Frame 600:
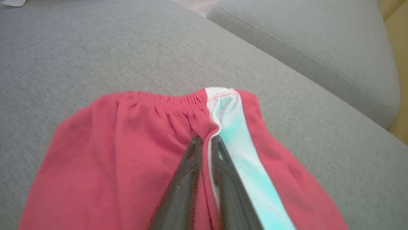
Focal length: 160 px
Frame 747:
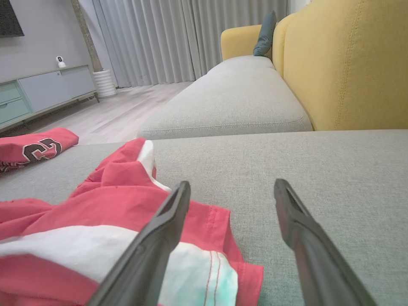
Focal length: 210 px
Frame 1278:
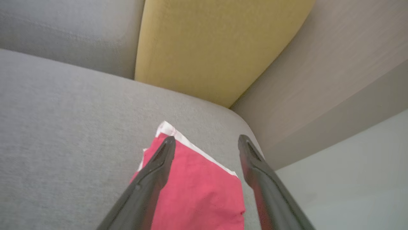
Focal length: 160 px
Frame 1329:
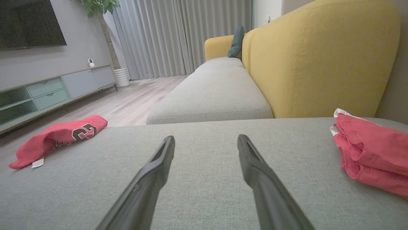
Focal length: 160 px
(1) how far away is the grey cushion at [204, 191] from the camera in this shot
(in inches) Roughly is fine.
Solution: About 9 inches.
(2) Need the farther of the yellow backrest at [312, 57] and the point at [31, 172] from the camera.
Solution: The yellow backrest at [312, 57].
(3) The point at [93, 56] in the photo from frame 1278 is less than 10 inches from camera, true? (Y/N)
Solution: N.
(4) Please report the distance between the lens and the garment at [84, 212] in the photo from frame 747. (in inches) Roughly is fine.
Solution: About 6 inches.
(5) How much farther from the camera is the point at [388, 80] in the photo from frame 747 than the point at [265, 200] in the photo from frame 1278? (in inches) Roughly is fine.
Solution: 14 inches.
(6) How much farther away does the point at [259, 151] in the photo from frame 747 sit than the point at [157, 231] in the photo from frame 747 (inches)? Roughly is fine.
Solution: About 10 inches.
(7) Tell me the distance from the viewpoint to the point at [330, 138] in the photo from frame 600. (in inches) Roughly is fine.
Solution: About 6 inches.
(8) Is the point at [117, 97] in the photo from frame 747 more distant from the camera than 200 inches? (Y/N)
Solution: N.
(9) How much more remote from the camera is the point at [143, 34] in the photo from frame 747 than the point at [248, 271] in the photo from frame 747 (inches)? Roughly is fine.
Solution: About 142 inches.
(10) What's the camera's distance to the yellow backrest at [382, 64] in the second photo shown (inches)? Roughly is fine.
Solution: About 16 inches.
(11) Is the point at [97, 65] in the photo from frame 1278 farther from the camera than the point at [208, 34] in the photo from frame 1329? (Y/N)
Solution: N.
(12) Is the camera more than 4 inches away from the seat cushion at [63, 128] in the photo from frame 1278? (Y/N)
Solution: Y.
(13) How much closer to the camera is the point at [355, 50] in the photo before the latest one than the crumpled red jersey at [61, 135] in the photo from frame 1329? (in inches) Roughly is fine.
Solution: 6 inches.
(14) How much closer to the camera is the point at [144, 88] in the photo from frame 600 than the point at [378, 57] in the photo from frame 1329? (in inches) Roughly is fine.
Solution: 11 inches.
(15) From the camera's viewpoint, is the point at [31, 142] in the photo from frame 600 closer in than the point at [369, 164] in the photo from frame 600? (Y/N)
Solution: Y.
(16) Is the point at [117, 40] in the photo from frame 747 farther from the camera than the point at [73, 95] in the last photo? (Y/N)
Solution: Y.
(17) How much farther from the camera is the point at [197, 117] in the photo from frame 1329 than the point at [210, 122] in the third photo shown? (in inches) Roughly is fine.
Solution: 13 inches.
